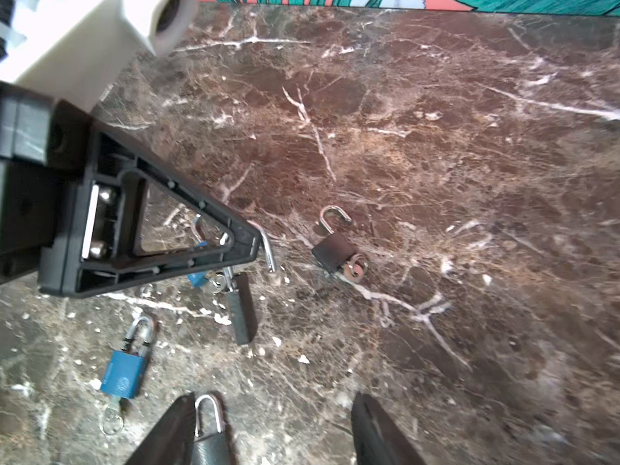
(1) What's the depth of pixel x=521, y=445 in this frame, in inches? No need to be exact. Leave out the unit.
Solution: 8
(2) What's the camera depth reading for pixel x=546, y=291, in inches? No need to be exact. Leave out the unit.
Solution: 10
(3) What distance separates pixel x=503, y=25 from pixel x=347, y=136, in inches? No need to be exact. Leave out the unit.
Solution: 9
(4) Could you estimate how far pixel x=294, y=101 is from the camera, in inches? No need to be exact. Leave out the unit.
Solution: 15
